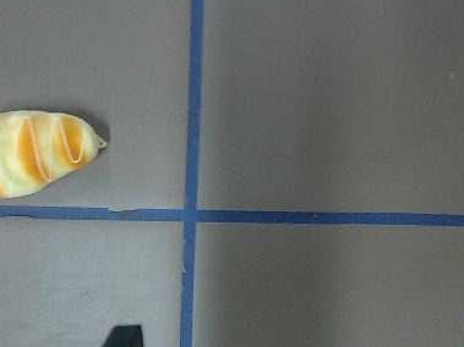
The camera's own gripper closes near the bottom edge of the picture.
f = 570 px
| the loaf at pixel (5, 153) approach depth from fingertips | 24.7 cm |
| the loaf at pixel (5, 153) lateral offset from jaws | 20.6 cm left |
